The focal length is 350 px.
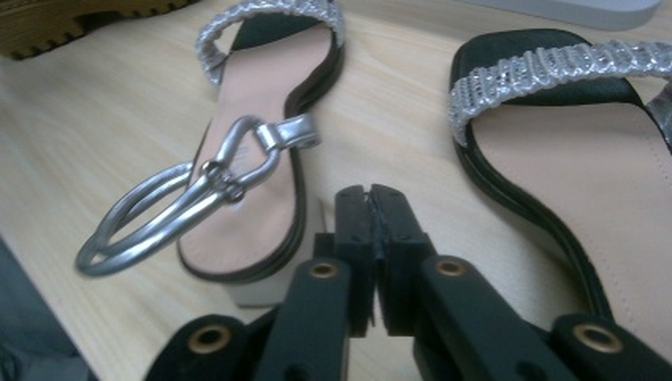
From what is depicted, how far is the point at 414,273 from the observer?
0.244 ft

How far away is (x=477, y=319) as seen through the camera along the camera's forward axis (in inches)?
2.18

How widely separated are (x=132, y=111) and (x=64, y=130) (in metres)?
0.06

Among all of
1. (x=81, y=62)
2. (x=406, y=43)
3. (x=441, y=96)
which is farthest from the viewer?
(x=81, y=62)

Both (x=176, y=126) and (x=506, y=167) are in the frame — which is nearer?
(x=506, y=167)

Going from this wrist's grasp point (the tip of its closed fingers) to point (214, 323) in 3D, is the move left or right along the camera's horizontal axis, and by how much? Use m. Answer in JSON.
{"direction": "left", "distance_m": 0.029}

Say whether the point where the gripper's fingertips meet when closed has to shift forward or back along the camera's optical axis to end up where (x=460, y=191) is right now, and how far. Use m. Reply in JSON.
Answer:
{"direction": "forward", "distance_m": 0.059}

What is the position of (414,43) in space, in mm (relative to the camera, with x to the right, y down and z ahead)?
(54, -100, 235)

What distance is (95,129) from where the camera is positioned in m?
0.26

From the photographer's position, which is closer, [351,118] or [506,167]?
[506,167]

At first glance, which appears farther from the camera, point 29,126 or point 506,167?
point 29,126

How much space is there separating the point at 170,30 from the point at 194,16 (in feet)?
0.08

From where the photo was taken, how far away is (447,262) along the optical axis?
7.1 centimetres

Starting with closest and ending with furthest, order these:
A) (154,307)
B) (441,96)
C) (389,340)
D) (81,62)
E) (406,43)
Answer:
(389,340) < (154,307) < (441,96) < (406,43) < (81,62)

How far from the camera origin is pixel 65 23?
0.33 m

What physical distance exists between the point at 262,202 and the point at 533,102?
143 mm

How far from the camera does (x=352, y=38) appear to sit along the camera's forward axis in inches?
9.89

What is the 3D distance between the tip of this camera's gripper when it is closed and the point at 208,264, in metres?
0.06

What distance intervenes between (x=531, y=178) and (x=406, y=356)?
9.4cm

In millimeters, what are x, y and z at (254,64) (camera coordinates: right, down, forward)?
(-52, -82, 223)

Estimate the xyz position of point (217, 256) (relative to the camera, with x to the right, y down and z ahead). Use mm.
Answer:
(-43, 24, 125)

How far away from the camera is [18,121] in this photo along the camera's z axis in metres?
0.29

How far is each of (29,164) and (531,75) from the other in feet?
1.09

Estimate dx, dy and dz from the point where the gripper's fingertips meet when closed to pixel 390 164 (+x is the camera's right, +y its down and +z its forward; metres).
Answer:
(0.021, -0.021, 0.076)

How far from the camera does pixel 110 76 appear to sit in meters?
0.29

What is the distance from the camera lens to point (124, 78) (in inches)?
11.39
